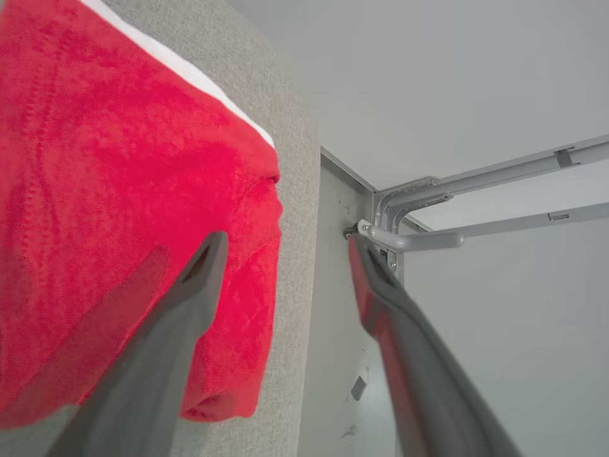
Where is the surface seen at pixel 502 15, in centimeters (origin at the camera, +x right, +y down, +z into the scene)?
(29.2, -31.5, 45.4)

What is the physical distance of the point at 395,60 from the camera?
0.537 m

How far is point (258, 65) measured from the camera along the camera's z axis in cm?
24.9

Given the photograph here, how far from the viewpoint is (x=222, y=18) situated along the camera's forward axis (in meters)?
0.227

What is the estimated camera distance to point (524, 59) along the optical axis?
0.487 m

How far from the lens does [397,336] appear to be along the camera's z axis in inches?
2.84

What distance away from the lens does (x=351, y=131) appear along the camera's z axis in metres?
0.686

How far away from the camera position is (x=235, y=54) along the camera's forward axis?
227mm

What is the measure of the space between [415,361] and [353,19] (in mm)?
545

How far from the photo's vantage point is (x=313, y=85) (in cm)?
58.6

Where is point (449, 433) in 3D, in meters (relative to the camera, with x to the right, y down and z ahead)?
(0.025, 0.036, 0.055)

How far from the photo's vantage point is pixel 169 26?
0.186m

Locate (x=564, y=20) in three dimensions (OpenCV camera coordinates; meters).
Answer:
(0.376, -0.300, 0.440)
